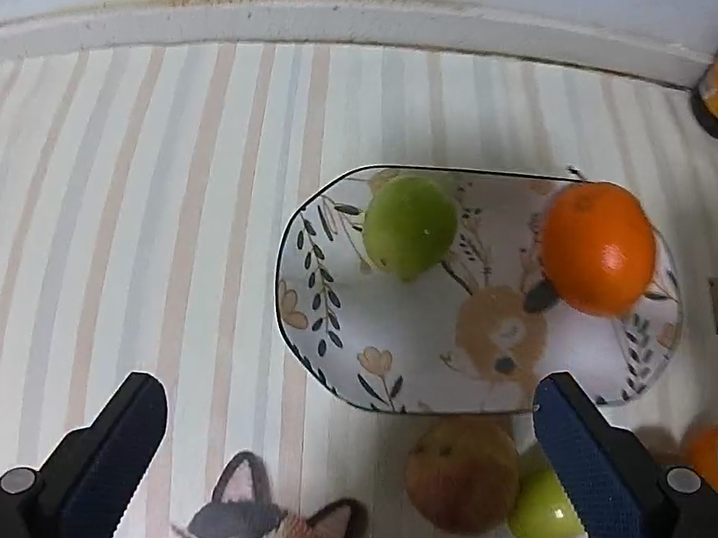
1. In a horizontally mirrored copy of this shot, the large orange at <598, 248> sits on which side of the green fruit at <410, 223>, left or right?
left
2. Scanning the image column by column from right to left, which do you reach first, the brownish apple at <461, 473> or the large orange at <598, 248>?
the large orange
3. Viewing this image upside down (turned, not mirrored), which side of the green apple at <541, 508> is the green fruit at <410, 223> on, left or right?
right
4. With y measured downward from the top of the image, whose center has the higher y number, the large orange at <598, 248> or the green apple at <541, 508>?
the green apple
